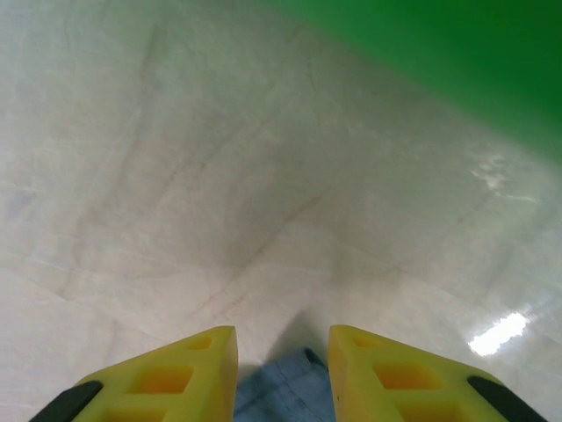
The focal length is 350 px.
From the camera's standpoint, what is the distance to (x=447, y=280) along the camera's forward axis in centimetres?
10.4

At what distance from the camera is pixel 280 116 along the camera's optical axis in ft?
0.338

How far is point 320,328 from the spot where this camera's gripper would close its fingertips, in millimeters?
22

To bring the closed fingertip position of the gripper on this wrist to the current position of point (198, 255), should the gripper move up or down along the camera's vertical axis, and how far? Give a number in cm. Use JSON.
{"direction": "up", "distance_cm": 2.1}

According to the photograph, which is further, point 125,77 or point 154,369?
point 125,77

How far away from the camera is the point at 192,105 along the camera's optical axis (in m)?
0.105

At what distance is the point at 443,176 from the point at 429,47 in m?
0.036

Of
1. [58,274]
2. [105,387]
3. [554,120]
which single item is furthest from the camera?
[58,274]

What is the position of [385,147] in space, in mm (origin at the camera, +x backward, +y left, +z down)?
(-101, -32, -19)

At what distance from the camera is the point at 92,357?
4.78 inches

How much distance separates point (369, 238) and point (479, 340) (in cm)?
4.6

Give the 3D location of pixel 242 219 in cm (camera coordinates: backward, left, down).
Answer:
(-10.8, 1.1, 0.2)

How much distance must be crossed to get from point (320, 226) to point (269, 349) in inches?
1.75

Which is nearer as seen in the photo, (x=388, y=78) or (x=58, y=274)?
(x=388, y=78)

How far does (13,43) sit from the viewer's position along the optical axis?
0.109m

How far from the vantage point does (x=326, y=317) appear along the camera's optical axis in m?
0.110

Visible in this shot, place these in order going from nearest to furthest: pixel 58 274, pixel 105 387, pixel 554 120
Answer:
pixel 105 387
pixel 554 120
pixel 58 274

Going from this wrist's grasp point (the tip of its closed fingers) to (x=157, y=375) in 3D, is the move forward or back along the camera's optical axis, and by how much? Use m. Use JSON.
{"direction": "back", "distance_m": 0.022}

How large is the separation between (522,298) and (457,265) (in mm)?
21

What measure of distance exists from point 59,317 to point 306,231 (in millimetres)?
92

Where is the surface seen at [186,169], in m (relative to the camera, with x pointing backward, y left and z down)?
(-0.108, 0.028, -0.013)

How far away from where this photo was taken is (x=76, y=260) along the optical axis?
0.117m

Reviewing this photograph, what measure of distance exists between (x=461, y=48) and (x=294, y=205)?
6.4 cm

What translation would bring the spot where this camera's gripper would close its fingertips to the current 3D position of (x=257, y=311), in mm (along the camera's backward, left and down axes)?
(-19, 8, -3)

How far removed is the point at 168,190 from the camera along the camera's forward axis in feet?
0.361

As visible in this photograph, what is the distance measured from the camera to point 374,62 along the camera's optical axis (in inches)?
3.86
